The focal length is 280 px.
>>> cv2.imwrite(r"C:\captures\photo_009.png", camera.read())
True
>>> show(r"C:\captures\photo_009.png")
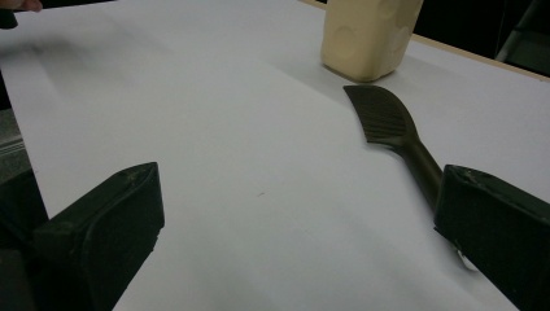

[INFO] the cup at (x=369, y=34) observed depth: 0.28 meters
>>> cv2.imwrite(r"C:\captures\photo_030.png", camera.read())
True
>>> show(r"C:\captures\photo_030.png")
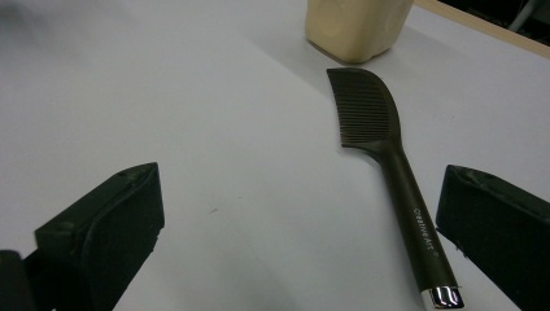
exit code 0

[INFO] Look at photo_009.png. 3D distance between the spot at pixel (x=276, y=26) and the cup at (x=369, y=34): 0.21 meters
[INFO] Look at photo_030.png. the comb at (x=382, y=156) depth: 0.20 meters
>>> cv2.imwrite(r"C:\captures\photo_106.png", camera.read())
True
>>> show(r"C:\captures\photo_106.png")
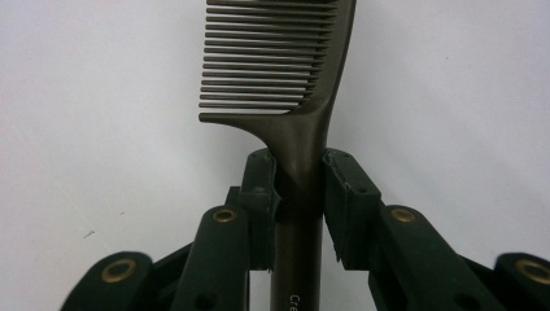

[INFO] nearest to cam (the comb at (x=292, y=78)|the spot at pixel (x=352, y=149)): The comb at (x=292, y=78)
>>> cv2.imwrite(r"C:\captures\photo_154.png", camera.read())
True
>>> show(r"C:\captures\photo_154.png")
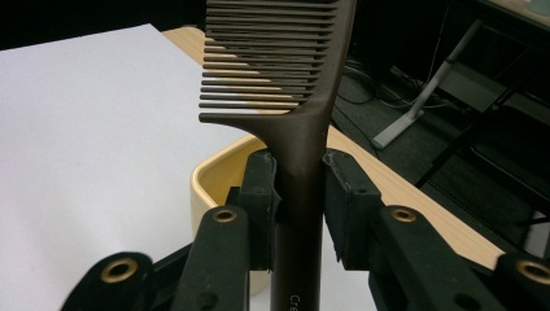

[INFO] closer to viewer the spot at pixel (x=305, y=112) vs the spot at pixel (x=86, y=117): The spot at pixel (x=305, y=112)
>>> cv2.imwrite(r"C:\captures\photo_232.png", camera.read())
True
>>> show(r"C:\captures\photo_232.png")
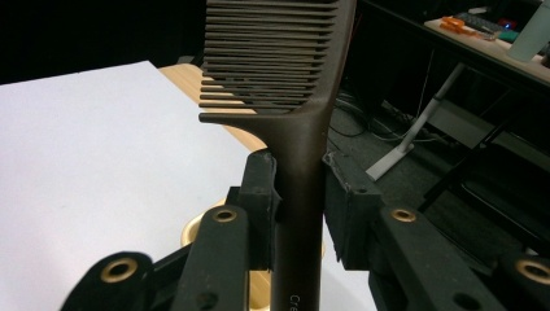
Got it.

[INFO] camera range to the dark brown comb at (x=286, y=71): 0.08 meters
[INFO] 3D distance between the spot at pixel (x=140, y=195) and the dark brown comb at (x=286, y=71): 0.30 meters
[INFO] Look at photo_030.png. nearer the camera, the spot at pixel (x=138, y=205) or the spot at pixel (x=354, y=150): The spot at pixel (x=138, y=205)
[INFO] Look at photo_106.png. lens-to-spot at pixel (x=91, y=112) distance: 0.15 meters
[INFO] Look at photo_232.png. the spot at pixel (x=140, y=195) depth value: 0.32 meters
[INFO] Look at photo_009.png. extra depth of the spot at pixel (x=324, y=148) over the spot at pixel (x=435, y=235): 0.06 meters
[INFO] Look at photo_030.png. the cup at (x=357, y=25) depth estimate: 0.25 meters
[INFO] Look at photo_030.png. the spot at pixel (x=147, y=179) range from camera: 0.08 meters
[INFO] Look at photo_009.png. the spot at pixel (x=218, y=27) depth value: 0.44 meters
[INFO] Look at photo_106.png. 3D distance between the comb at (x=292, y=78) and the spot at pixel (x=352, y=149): 0.08 meters
